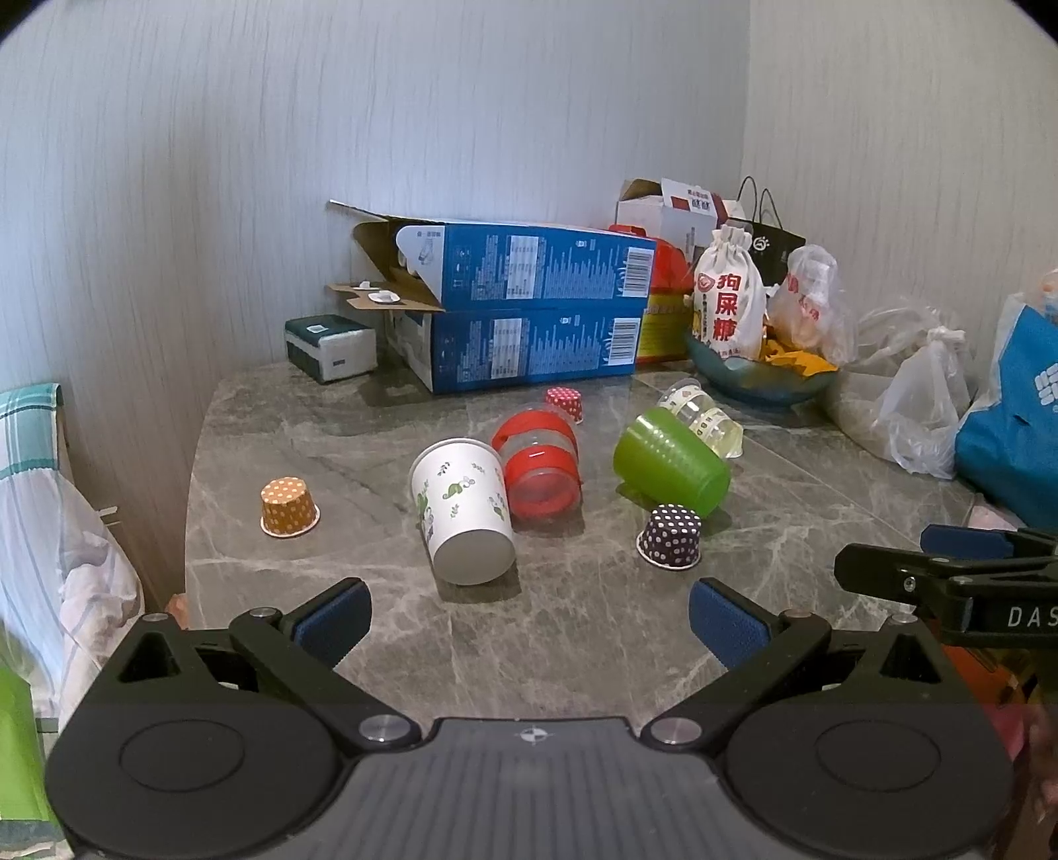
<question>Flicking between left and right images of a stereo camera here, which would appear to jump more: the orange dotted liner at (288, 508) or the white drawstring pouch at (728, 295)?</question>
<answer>The orange dotted liner.</answer>
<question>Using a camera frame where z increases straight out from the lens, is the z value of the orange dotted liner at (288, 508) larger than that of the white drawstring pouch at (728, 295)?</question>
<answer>No.</answer>
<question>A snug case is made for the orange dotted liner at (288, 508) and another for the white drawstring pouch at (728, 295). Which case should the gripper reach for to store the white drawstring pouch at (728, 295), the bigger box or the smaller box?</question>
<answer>The bigger box.</answer>
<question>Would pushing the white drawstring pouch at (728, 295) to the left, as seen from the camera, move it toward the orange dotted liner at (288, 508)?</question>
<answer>Yes.</answer>
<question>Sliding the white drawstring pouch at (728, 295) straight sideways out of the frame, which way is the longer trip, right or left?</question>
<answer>Left.</answer>
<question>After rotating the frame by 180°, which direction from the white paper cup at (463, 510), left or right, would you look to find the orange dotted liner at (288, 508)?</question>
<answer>Right.</answer>
